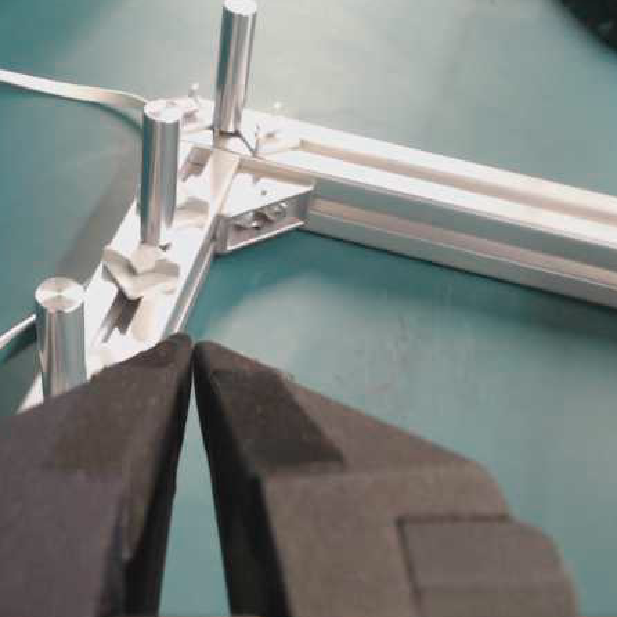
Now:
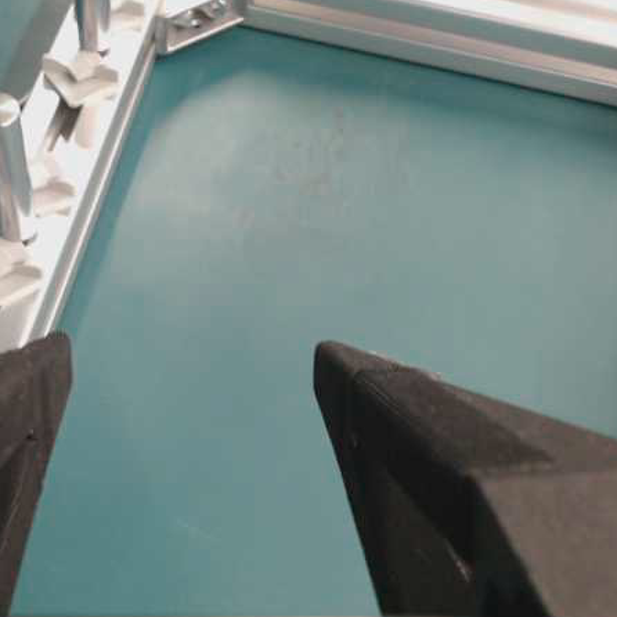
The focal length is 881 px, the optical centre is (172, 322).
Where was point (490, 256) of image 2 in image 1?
[573, 478]
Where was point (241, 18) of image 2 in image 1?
[301, 222]
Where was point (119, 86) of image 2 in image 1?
[180, 280]
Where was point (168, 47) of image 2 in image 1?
[227, 246]
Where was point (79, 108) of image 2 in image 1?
[138, 300]
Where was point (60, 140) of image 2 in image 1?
[115, 332]
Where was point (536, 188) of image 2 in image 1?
[616, 407]
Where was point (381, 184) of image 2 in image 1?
[449, 395]
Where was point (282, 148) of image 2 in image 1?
[344, 353]
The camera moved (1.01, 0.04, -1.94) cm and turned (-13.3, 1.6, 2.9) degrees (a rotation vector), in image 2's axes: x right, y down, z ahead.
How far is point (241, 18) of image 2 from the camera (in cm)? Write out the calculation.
In image 1: (301, 222)
Lens distortion: small
Corrected for the turn = (301, 222) rotated by (13.3, -1.6, -2.9) degrees = (272, 0)
Disparity in x = 272 - 241 = 31 px
Pixels from centre = 272 - 172 = 100 px
Depth = (focal length * move right - pixels from centre * move ahead) / disparity = (881 * 1.01 - 100 * (-1.94)) / 31 = (889.81 - (-194)) / 31 = 1083.81 / 31 = 35.0 cm
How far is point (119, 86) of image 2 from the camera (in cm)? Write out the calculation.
In image 1: (180, 280)
Lens distortion: small
Corrected for the turn = (180, 280) rotated by (13.3, -1.6, -2.9) degrees = (148, 69)
Disparity in x = 148 - 119 = 29 px
Pixels from centre = 148 - 172 = -24 px
Depth = (focal length * move right - pixels from centre * move ahead) / disparity = (881 * 1.01 - (-24) * (-1.94)) / 29 = (889.81 - 46.56) / 29 = 843.25 / 29 = 29.1 cm
